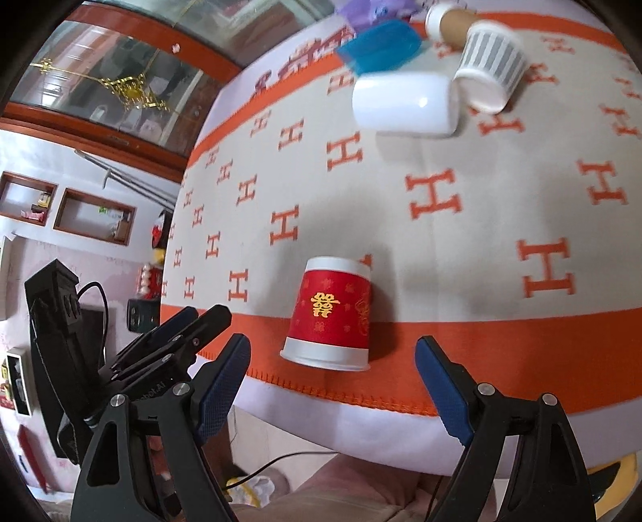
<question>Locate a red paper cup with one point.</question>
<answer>[330, 317]</answer>
